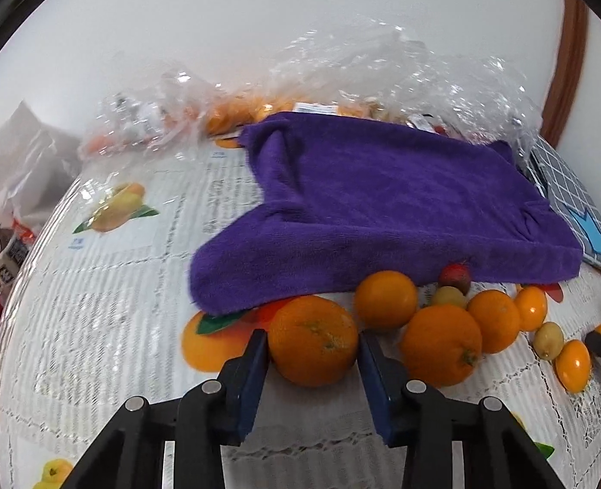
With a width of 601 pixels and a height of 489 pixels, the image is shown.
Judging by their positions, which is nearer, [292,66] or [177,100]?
[177,100]

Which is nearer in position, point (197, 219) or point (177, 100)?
point (197, 219)

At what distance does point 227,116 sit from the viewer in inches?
12.15

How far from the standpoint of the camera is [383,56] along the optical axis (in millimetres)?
329

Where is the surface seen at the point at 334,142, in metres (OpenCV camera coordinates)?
(0.038, -0.119, 0.289)

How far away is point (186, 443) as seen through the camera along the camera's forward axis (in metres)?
0.047

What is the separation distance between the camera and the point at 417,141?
29.8 centimetres

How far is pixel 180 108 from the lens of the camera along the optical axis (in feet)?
0.814

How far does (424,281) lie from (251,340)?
0.115 metres

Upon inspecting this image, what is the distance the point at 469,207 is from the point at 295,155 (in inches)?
7.33

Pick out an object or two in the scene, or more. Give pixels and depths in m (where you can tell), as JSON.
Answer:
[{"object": "purple towel", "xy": [386, 211], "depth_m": 0.210}, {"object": "small red fruit", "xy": [455, 275], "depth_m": 0.145}, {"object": "yellow-green fruit", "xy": [548, 340]}, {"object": "large orange", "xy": [313, 341], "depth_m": 0.099}]

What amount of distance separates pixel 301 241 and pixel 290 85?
0.298 metres

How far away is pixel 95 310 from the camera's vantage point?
12.9cm

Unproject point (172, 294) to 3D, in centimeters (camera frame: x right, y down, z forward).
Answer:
(-7.7, 2.8, 14.4)

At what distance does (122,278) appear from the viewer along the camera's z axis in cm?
14.8

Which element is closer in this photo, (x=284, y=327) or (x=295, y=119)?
(x=284, y=327)

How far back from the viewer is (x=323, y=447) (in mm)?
92

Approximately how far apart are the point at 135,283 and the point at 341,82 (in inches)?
14.44
